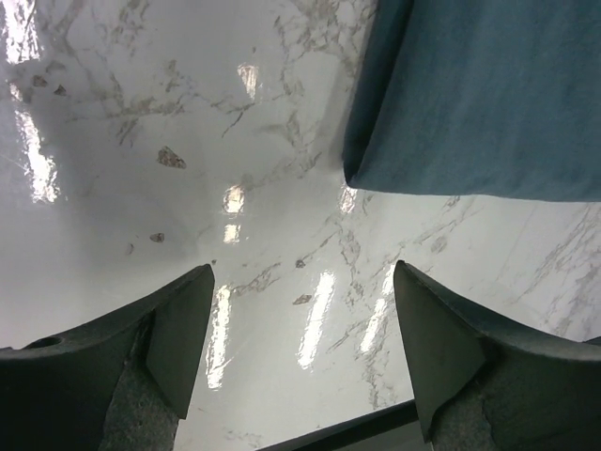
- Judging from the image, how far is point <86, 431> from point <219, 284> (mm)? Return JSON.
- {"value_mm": 104}
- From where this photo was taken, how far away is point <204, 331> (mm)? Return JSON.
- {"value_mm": 135}
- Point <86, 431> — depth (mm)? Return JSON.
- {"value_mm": 68}
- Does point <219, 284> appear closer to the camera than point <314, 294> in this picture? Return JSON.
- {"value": true}
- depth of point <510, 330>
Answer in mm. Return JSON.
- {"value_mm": 81}
